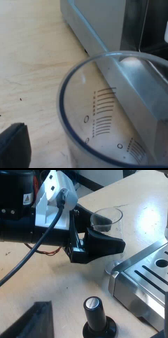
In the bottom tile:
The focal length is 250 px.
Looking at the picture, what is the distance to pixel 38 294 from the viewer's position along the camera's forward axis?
18.04 inches

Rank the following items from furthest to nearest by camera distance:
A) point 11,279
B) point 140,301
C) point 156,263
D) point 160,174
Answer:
point 160,174 → point 11,279 → point 156,263 → point 140,301

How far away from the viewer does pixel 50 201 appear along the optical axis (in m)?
0.362

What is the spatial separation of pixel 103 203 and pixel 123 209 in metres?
0.070

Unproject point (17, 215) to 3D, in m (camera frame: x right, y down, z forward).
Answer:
(-0.089, -0.052, 0.350)

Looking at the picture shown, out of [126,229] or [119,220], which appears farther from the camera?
[126,229]

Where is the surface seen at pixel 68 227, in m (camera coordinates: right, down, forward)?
(-0.024, -0.041, 0.385)

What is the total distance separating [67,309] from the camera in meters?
0.416

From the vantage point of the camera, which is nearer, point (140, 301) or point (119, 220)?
point (140, 301)

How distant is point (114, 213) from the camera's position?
41.9 centimetres

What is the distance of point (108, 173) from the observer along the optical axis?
2.163 metres

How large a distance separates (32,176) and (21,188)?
0.025m

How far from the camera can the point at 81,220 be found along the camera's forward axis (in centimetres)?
45.5

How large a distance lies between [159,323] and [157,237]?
0.791ft

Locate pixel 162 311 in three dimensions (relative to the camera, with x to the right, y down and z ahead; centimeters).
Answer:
(10.0, 7.3, 31.2)

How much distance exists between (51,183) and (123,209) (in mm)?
308

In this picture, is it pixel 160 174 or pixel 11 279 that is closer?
pixel 11 279

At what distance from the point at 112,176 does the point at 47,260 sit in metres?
1.773

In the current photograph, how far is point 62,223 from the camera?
0.382 meters

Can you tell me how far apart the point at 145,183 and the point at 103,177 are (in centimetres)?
161.0

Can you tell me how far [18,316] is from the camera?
427 mm

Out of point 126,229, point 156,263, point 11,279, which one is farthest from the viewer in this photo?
point 126,229

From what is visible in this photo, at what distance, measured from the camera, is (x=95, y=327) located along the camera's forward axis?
33.9 centimetres
